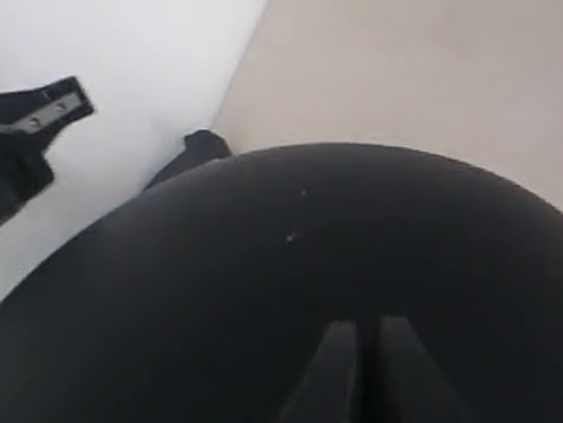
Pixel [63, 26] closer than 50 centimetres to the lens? Nope.
